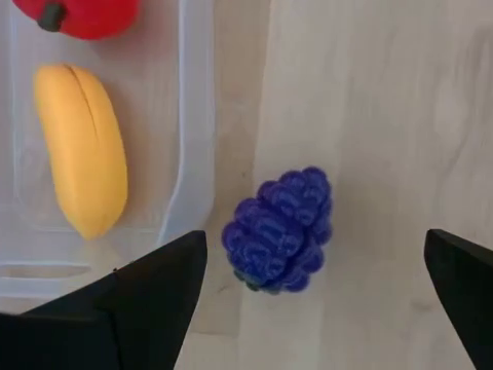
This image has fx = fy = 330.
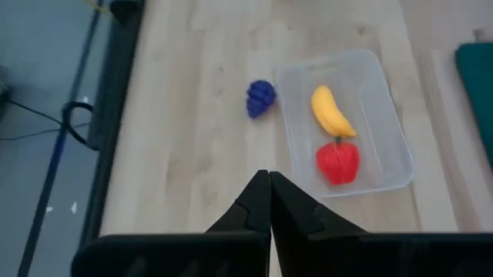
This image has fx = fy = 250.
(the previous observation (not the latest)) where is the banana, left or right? left
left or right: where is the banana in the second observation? right
